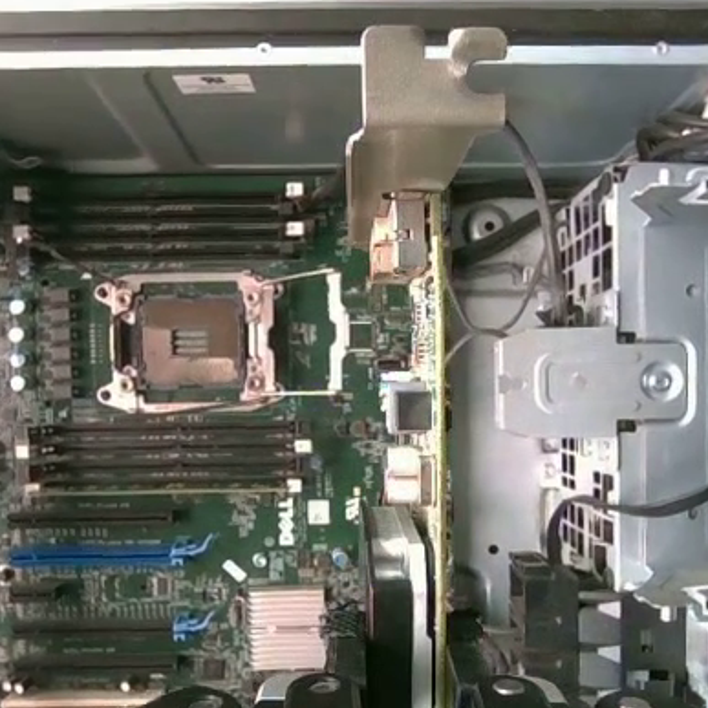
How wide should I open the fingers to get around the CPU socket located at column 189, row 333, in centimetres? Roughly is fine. 9
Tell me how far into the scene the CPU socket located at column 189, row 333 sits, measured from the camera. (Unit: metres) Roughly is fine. 0.39
